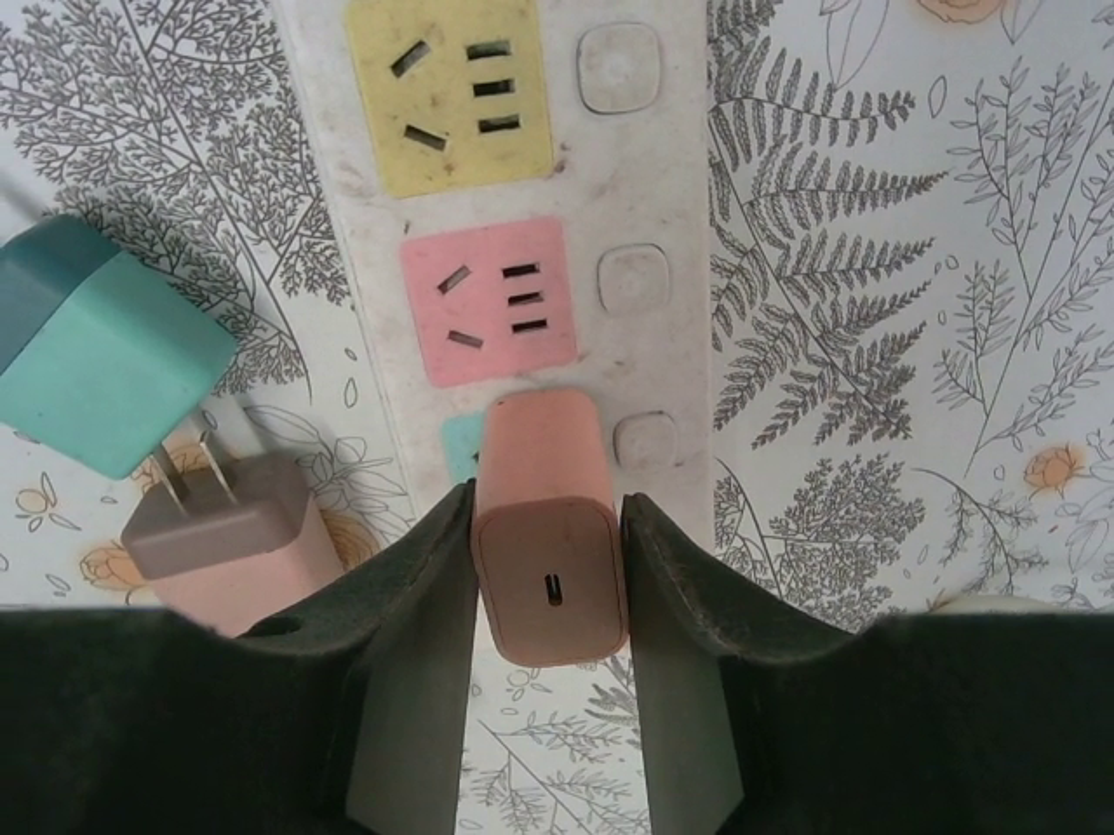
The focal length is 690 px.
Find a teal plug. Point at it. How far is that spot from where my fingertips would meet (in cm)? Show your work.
Where the fingertips would meet: at (552, 503), depth ≈ 14.9 cm
Teal plug: at (110, 357), depth ≈ 14.3 cm
Forward = object depth - fingertip depth = 14.3 - 14.9 = -0.6 cm
Right of the fingertips ≈ -9.3 cm
Down from the fingertips ≈ -3.1 cm
Straight-line distance = √(forward² + right² + down²) = √((-0.6)² + (-9.3)² + (-3.1)²) = 9.8 cm
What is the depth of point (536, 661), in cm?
13.5
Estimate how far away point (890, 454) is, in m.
0.225
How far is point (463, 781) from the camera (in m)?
0.270
